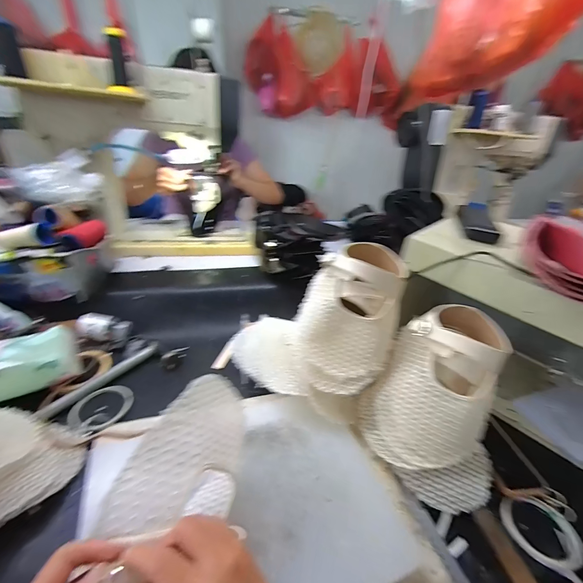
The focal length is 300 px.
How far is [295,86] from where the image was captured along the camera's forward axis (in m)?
2.008

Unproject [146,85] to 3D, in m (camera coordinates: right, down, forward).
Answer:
(-0.353, -0.501, 0.735)

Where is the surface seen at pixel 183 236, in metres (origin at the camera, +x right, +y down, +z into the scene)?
(-0.336, -0.170, 0.937)

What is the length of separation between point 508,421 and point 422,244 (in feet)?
1.197

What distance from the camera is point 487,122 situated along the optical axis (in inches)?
37.67

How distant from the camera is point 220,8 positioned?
1546 mm

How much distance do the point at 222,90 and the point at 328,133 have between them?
1.798 meters

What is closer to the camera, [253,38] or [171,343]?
[171,343]

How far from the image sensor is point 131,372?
22.97 inches

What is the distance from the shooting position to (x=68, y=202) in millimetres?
687

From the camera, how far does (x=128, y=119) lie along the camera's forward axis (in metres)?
0.862

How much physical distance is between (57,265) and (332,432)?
1.992 feet

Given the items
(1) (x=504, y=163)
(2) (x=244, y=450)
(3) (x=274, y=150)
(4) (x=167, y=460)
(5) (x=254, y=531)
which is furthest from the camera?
(3) (x=274, y=150)

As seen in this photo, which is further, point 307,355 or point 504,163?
point 504,163

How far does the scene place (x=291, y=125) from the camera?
2234 mm

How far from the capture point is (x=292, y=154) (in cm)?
239.4

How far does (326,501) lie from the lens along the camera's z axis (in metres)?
0.377

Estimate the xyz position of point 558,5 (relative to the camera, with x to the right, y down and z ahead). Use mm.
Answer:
(412, -443, 467)

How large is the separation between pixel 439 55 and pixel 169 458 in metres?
0.823

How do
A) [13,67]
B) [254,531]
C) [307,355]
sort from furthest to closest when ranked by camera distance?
[13,67]
[307,355]
[254,531]

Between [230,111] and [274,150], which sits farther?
[274,150]

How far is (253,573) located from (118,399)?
432 mm

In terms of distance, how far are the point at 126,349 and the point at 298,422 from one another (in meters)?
0.395
